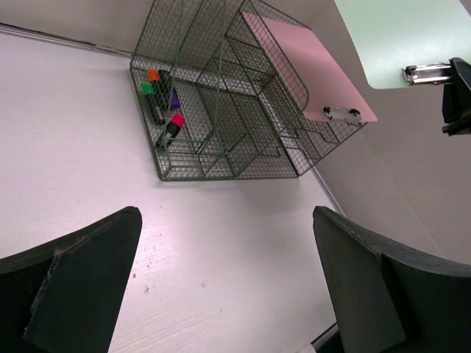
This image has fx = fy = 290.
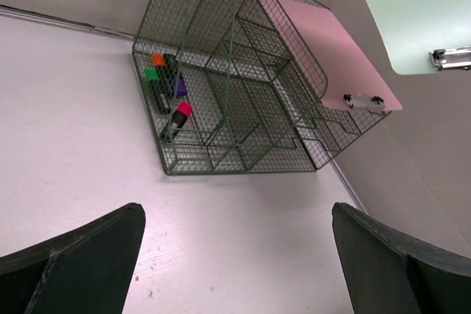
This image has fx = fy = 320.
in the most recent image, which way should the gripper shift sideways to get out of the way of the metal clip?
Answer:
Left.
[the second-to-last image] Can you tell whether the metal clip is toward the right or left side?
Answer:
Right.
